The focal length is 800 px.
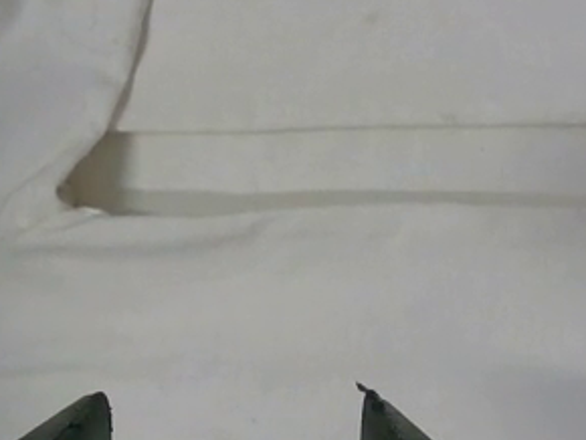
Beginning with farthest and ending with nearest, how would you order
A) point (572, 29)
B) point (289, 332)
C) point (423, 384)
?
point (289, 332), point (423, 384), point (572, 29)

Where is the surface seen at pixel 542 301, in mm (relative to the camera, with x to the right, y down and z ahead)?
(69, 23, 221)

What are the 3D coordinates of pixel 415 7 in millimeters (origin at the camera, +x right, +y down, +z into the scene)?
(35, -60, 236)

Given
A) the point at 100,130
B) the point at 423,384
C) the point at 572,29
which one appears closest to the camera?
the point at 572,29

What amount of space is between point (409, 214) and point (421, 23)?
5.5cm

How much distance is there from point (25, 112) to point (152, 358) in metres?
0.106

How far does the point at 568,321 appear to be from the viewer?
217mm

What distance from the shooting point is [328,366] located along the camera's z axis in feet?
0.844

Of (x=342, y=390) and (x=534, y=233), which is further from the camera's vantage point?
(x=342, y=390)

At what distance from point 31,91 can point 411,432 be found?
233 millimetres

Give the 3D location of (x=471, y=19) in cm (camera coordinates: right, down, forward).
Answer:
(4.9, -5.4, 22.8)

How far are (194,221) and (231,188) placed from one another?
0.017m

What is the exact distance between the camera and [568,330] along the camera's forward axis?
0.217 metres

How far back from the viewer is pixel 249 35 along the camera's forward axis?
0.265 metres

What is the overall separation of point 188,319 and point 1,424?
0.430 feet

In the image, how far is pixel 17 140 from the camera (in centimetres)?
31.0

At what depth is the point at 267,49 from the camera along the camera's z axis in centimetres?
26.3

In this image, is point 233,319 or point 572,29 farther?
point 233,319

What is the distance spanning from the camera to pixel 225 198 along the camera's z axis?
273 millimetres

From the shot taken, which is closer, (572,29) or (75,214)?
(572,29)

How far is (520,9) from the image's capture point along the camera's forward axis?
0.724 feet

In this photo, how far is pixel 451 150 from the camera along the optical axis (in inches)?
9.16

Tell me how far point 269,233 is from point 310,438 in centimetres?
7.1
